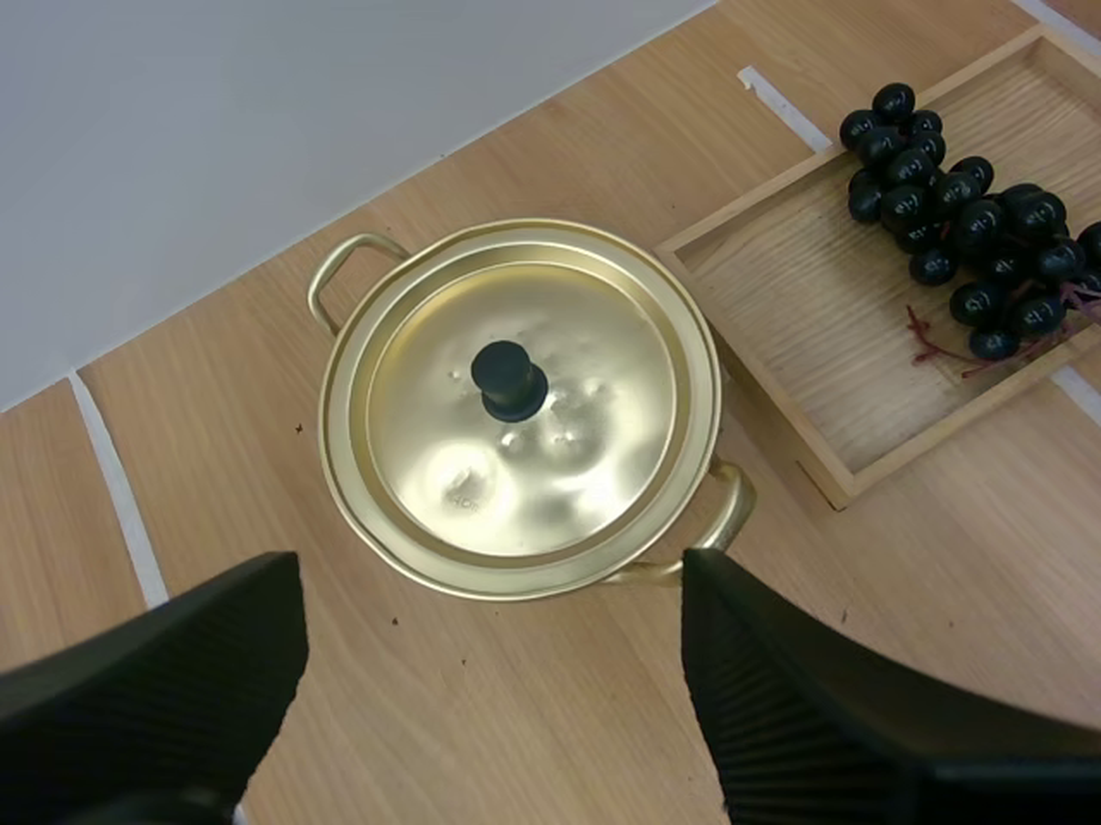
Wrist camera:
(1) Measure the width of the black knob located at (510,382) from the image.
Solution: around 1.0 in
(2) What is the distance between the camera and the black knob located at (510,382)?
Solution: around 10.1 in
